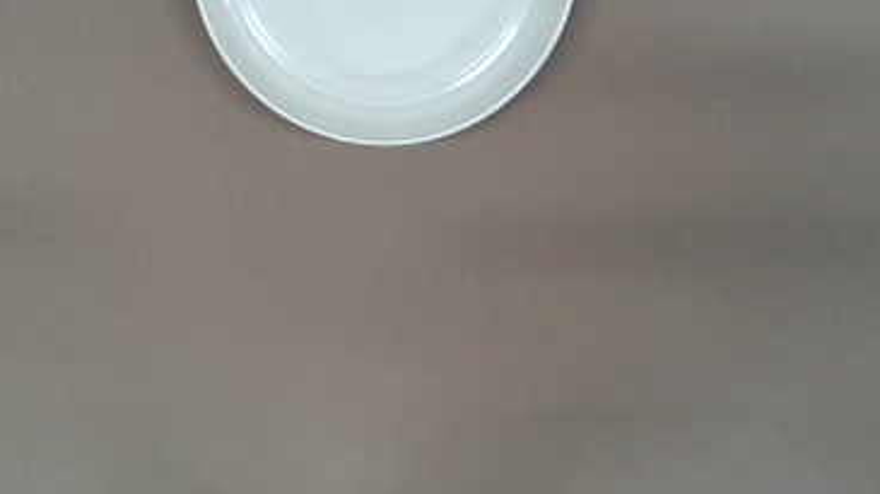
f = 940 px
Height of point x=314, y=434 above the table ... 0 centimetres.
